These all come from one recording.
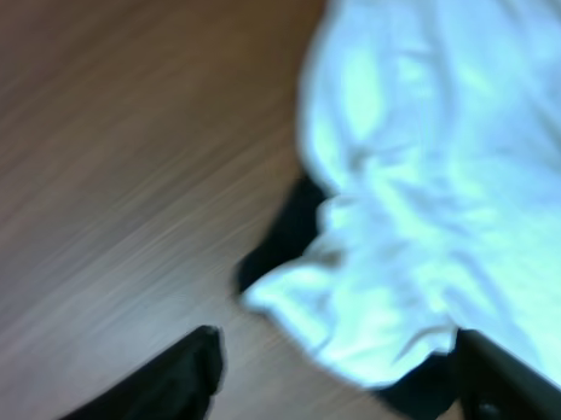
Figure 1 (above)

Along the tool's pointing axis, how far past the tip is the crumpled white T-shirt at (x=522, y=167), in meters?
It's 0.139 meters.
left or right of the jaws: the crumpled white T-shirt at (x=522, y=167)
Right, no doubt.
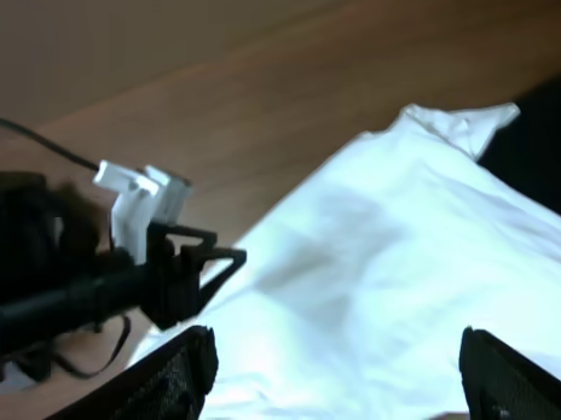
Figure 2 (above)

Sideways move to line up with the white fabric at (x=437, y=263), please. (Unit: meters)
Looks like 0.110 meters to the right.
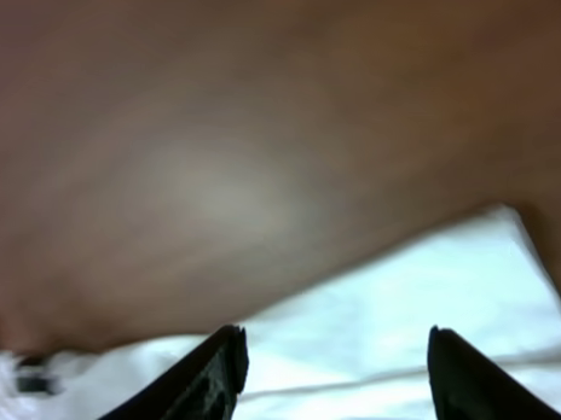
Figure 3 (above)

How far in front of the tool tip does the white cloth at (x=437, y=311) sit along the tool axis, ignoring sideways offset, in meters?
Looks like 0.119 meters.
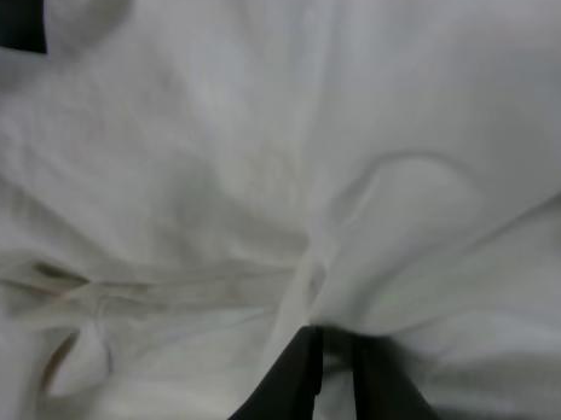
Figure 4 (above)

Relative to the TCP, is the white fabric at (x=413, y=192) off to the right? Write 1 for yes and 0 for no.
1
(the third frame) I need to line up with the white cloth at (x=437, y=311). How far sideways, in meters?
0.061 meters to the right to line up with the white cloth at (x=437, y=311).
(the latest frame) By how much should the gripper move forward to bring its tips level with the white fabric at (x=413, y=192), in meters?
It's 0.016 meters.
